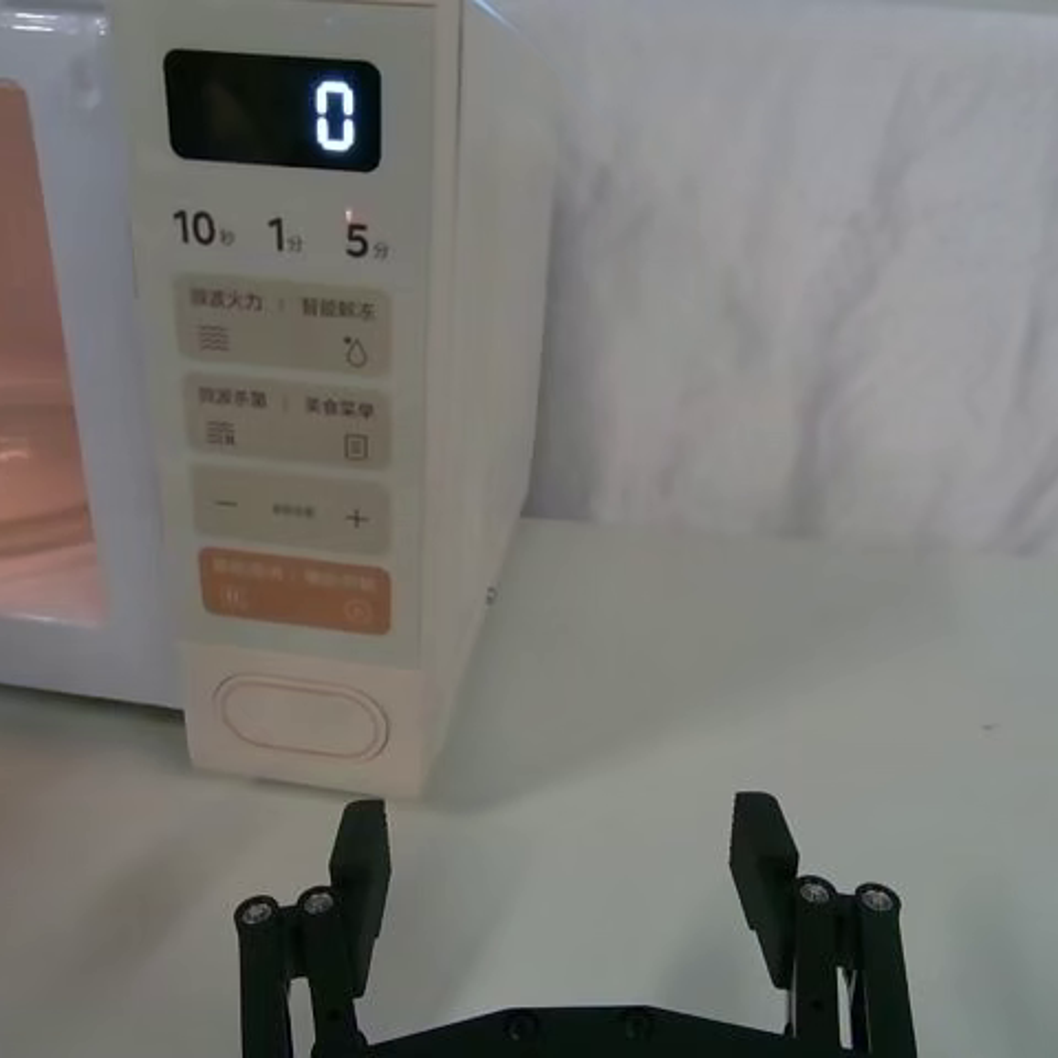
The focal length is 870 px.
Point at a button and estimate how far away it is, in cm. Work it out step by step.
Location: (234, 318)
Endpoints: (176, 314), (389, 335)
Span in pixels = √((389 − 176)² + (335 − 314)²) = 214 px
True span ≈ 5.7 cm
Distance = focal length × true span ÷ span in pixels = 870 × 5.7 ÷ 214 = 23.2 cm
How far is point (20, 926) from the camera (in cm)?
24.7
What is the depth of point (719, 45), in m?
0.499
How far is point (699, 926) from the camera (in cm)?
26.7
